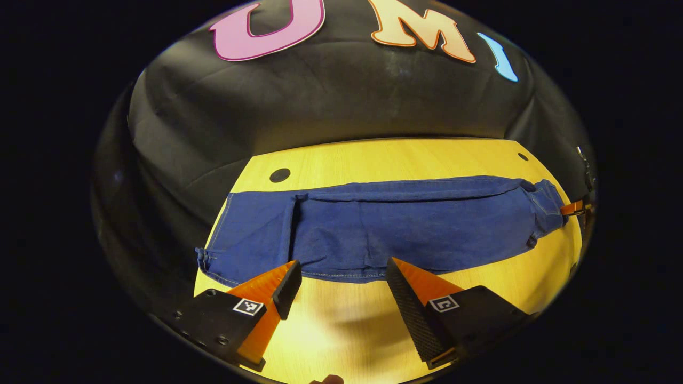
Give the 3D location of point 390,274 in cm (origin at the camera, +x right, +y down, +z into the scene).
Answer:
(4.1, 7.5, 12.5)

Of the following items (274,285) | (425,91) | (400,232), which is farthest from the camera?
(425,91)

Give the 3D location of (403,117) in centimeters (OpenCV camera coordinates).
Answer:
(14.9, -21.5, 35.4)

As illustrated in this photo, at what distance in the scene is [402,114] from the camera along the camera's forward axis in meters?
0.349

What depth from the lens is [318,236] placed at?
221 millimetres

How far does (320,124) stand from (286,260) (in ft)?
1.060

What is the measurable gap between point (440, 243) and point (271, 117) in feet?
1.362

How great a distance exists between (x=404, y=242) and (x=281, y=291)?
0.165 meters

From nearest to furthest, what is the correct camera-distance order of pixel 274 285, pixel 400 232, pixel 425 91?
pixel 274 285 < pixel 400 232 < pixel 425 91

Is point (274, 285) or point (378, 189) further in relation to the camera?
point (378, 189)

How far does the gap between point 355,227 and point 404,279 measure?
0.131 m

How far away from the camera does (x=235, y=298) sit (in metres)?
0.063

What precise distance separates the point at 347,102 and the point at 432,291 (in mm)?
382

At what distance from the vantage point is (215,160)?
14.30 inches

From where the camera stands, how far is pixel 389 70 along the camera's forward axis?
258 mm

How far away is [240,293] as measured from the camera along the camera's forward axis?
7.5 centimetres

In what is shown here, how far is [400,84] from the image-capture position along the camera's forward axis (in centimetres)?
28.6

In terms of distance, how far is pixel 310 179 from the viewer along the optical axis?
0.313 m

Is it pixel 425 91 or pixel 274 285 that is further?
pixel 425 91

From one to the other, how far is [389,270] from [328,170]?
242 millimetres

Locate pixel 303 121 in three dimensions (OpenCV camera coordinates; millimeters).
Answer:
(-86, -189, 344)

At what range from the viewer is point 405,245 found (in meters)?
0.200

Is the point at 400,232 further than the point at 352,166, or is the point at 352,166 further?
the point at 352,166
